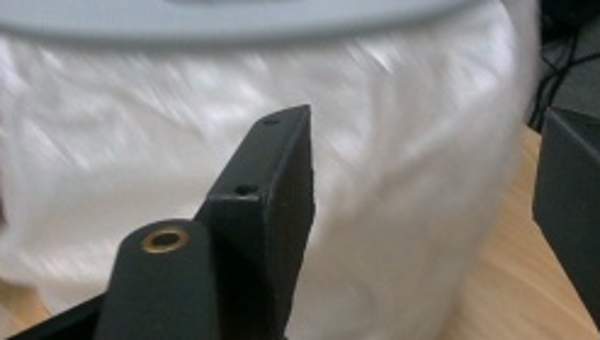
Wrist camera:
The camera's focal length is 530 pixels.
Question: How far is pixel <508, 139> from me, looking through this camera? Use cm. Format: JSON
Answer: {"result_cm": 14.7}

Question: From the camera's point of view, which is nearer: pixel <455, 44> or pixel <557, 83>? Format: JSON
Answer: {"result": "pixel <455, 44>"}

Question: Give the depth of pixel <351, 115> relative to the camera. Use cm. Format: JSON
Answer: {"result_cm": 13.5}

Question: Need depth of pixel <365, 200> from the camera. Use cm. Format: JSON
Answer: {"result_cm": 14.3}

